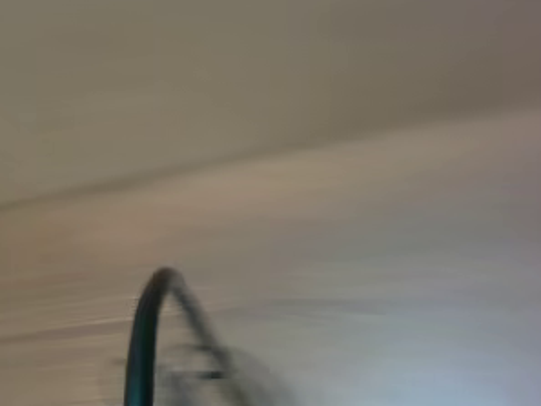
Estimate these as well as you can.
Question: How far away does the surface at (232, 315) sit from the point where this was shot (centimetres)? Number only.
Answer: 50.9

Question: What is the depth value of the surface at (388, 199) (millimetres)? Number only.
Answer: 531

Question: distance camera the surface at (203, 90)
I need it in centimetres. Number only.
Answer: 52.1

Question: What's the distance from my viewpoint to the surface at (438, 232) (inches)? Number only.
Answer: 19.9

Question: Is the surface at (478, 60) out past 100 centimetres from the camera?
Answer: Nope.

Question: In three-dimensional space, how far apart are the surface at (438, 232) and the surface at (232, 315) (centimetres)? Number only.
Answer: 17.9

